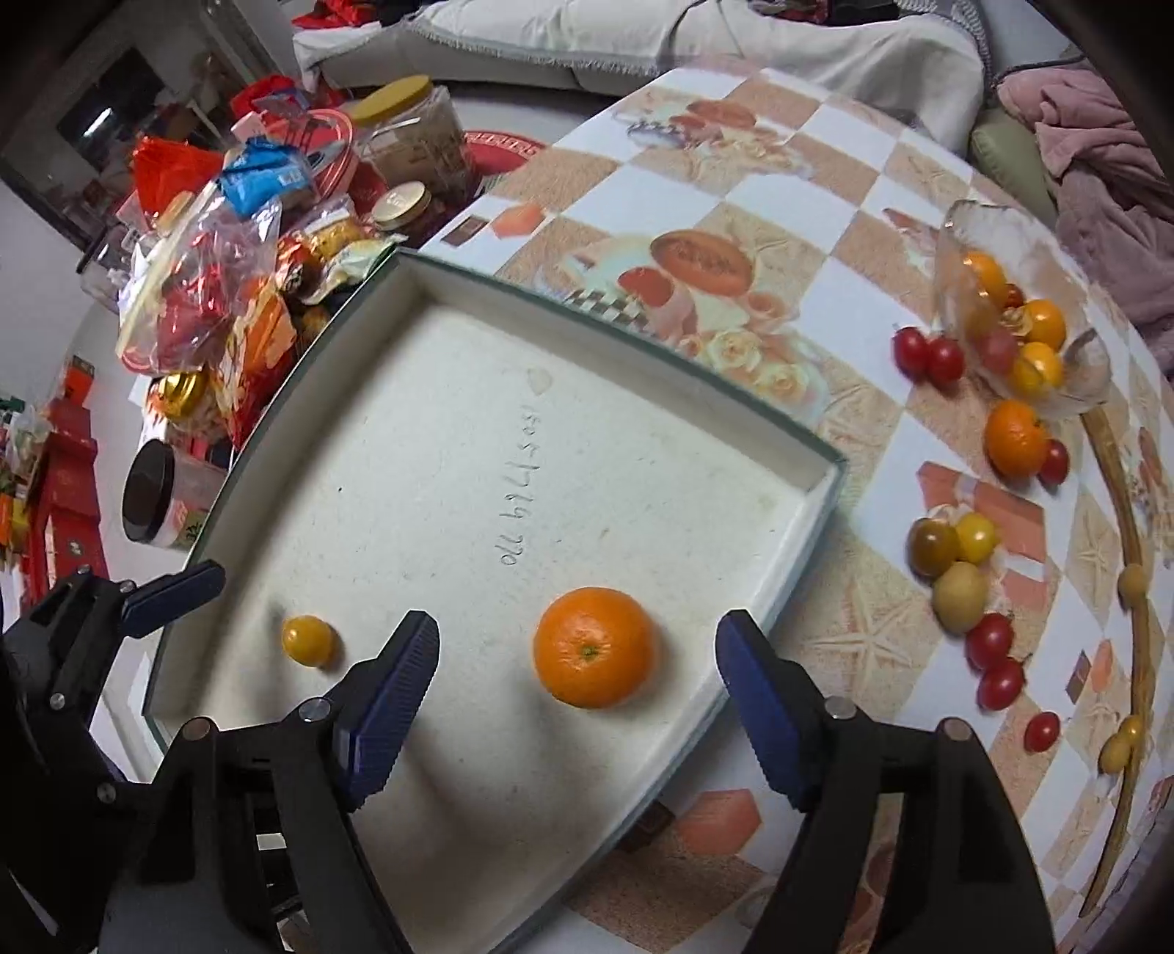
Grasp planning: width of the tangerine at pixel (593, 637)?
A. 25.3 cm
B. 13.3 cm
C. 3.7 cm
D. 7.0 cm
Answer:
C.
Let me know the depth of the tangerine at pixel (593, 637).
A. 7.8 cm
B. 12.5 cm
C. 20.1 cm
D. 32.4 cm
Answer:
B.
